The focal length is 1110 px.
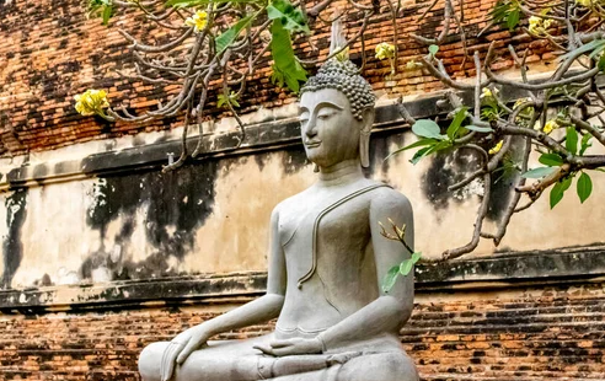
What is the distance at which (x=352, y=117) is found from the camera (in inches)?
207

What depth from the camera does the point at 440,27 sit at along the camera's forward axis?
26.2 ft

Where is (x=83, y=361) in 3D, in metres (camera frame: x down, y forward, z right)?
(1.44, 9.40, -1.85)

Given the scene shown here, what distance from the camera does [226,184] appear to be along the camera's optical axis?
29.8 feet

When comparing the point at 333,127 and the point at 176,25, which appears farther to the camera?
the point at 176,25

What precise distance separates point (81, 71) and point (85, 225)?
1.40 m

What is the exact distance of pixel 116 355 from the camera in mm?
9139

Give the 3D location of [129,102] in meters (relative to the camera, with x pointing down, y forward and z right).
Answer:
(-0.76, 9.64, -1.49)

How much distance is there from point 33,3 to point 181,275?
3.38m

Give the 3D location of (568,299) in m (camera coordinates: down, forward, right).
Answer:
(0.68, 6.90, 1.66)

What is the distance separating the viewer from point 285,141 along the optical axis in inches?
340

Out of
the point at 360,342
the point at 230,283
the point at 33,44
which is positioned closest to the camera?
the point at 360,342

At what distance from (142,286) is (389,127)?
2670 millimetres

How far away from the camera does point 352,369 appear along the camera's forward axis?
4.68 metres

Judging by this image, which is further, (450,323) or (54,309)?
(54,309)

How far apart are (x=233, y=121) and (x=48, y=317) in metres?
2.59

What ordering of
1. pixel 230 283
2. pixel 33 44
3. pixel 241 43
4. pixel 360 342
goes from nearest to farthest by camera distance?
pixel 360 342, pixel 241 43, pixel 230 283, pixel 33 44

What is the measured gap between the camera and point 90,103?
6616mm

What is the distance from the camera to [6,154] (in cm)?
1075

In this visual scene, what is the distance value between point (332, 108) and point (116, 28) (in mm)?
5117

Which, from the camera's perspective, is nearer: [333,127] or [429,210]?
[333,127]

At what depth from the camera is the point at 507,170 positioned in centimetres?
525

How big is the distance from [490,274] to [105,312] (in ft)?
12.4
